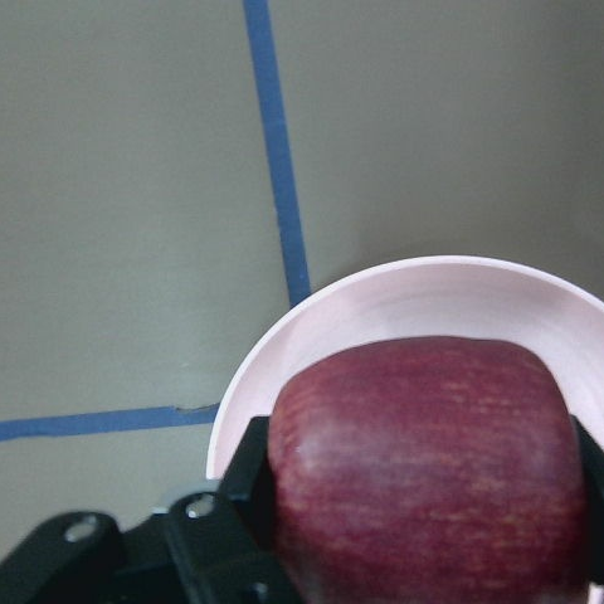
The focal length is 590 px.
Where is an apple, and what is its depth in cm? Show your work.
Position in the image: (423, 453)
Edge pixels: (272, 469), (581, 469)
Span in the image = 581 - 272 = 309 px
Physical span: about 6.3 cm
Depth = focal length * physical span / span in the image = 590 * 6.3 / 309 = 12.0 cm
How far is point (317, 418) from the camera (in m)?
0.12
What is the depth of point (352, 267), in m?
0.25
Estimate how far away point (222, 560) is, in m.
0.09
